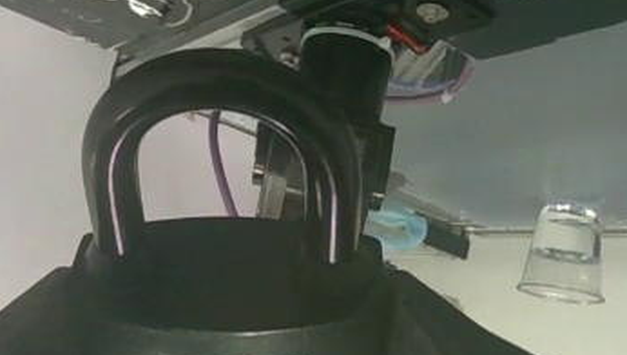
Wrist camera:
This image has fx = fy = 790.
**Question:** Checking: how far is the point at (495, 89) from my camera right now?
**Answer:** 60.3 centimetres

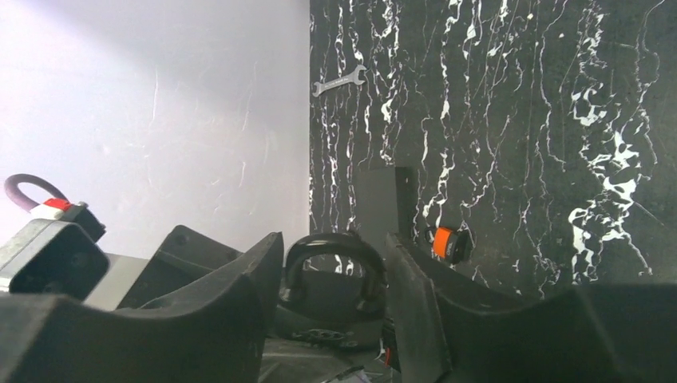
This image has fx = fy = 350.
**Question:** Checking: how far is the point at (74, 145) from my camera right now?
**Answer:** 61.1 centimetres

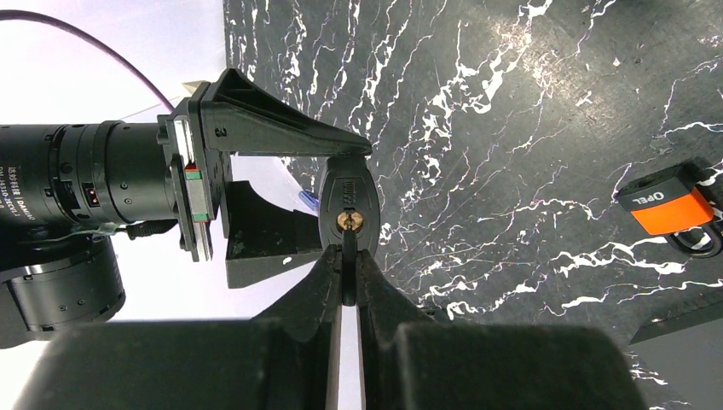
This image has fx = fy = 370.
**Question:** Checking: how far is the point at (251, 236) from my camera right now?
**Answer:** 21.8 centimetres

